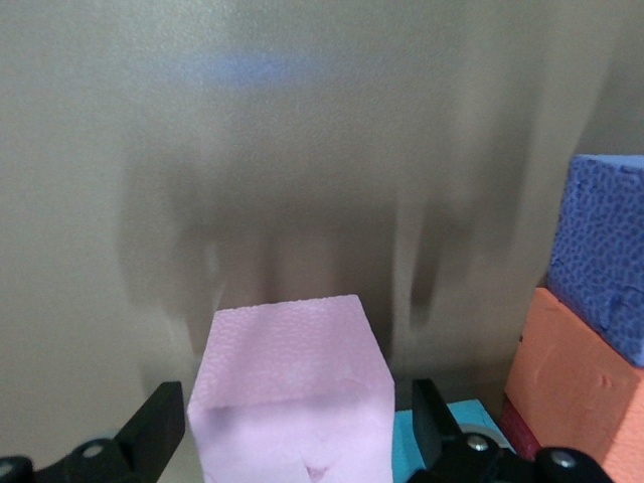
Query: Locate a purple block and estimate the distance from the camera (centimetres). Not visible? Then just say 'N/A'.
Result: (x=604, y=252), 14cm
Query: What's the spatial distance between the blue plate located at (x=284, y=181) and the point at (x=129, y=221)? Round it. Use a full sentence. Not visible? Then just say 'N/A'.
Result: N/A
